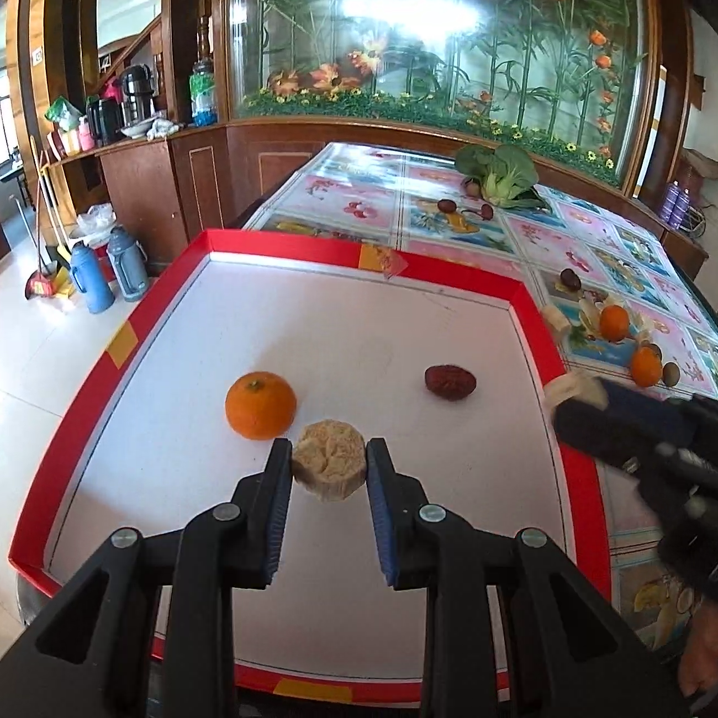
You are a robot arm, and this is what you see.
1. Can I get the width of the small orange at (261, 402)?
3.2cm
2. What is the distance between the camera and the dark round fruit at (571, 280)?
28.1cm
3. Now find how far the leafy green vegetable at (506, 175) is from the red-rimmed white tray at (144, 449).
53.9cm
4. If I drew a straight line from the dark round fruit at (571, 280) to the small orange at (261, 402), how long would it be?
33.2cm
